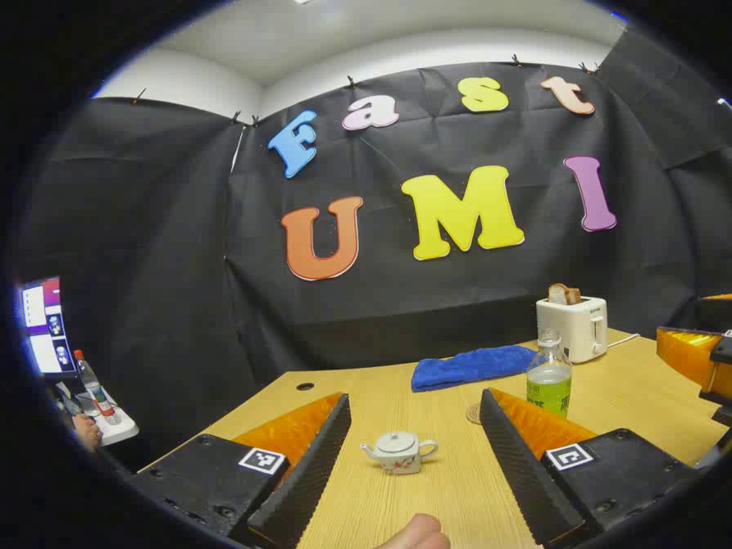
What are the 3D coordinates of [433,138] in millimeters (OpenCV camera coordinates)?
(206, -532, 766)

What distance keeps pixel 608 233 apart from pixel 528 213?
300mm

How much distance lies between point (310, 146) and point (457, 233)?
691 millimetres

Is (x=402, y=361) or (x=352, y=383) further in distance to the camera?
(x=402, y=361)

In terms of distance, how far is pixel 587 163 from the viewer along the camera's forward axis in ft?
1.850

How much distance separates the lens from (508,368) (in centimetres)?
46.7

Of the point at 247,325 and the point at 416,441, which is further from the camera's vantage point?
the point at 247,325

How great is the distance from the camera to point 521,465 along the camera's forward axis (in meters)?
0.056

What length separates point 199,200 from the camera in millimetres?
877

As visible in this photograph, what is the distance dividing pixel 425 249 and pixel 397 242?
0.089 metres

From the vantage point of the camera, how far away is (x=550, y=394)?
21.5 cm

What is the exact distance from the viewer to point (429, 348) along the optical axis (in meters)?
0.736

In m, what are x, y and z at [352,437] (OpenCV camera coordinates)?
(-0.035, 0.305, 0.358)

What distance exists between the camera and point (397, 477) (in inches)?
9.46

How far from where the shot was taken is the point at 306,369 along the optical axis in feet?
2.804

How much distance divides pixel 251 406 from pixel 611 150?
1421mm

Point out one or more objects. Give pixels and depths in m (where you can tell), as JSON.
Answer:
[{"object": "wooden counter", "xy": [625, 397]}, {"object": "round coaster", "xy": [473, 414], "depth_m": 0.355}]

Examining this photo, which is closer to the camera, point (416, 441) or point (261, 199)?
point (416, 441)
